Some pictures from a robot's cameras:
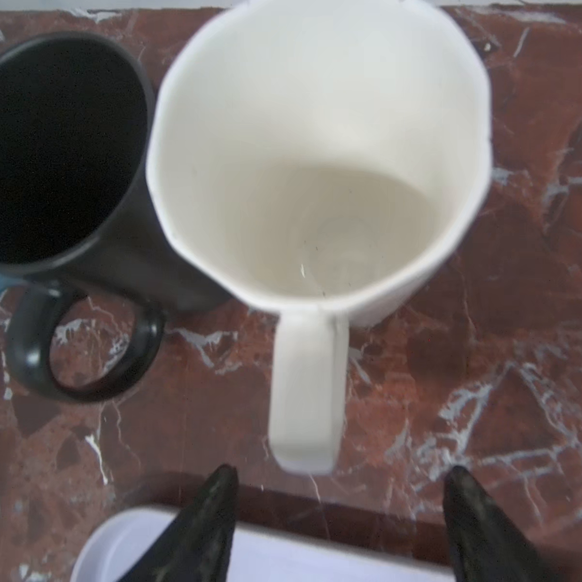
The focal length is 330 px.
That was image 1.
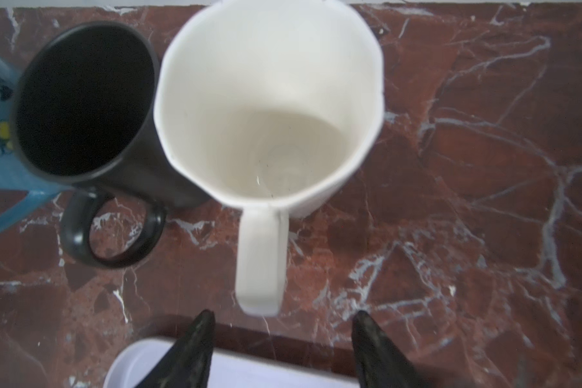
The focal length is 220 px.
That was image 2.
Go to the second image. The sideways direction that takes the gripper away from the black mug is right.
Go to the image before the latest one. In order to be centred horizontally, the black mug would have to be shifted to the right.
